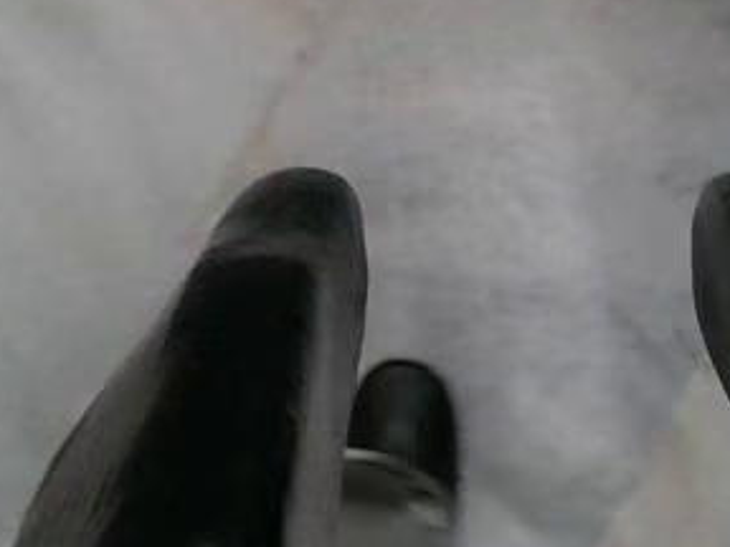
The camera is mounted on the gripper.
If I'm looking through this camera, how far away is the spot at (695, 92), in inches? 25.4in
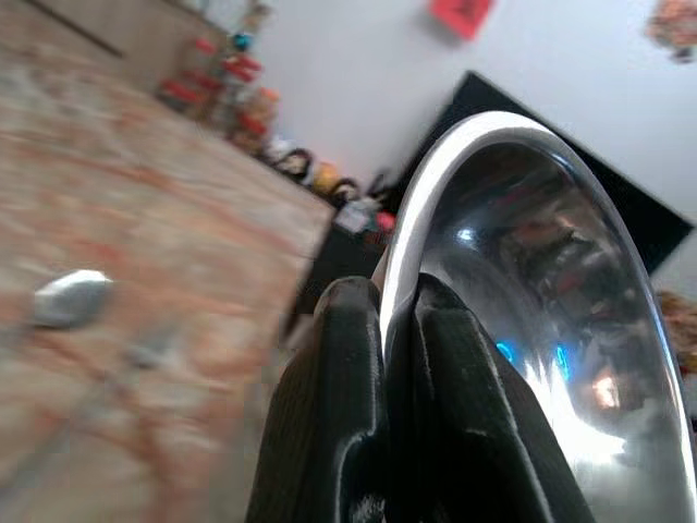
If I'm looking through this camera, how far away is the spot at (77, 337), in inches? 11.7in
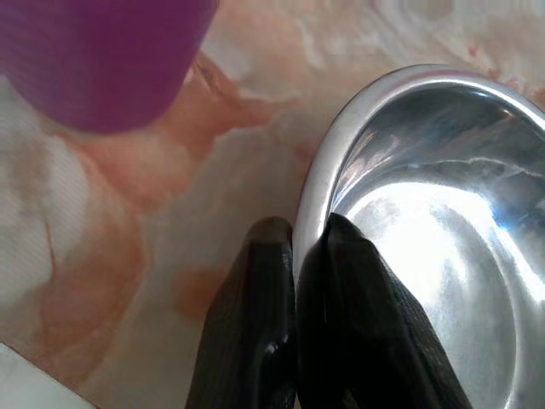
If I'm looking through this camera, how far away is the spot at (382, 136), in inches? 5.0in
